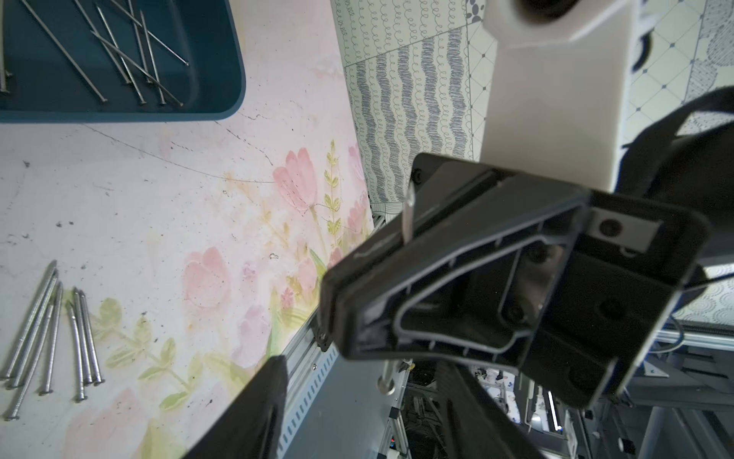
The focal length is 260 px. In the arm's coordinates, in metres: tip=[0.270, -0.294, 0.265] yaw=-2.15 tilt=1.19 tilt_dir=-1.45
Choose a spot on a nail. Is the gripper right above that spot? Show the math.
Nail: pixel (72, 64)
Where the gripper would land: (92, 316)
Offset right in the picture ≈ -0.041 m
Offset up in the picture ≈ 0.182 m
Picture right, in the arm's axes = (cos(yaw), sin(yaw)) = (cos(-2.15), sin(-2.15)) = (-0.547, -0.837)
Picture up, in the arm's axes = (-sin(yaw), cos(yaw)) = (0.837, -0.547)
Move = offset right · picture right + offset up · picture up = -0.041 · (-0.547, -0.837) + 0.182 · (0.837, -0.547) = (0.175, -0.065) m
Goal = tip + move = (0.270, -0.294) + (0.175, -0.065) = (0.445, -0.359) m
Distance to move = √(0.175² + (-0.065)²) = 0.187 m
Lined up (within 0.02 m)? 0.187 ≥ 0.02, so no
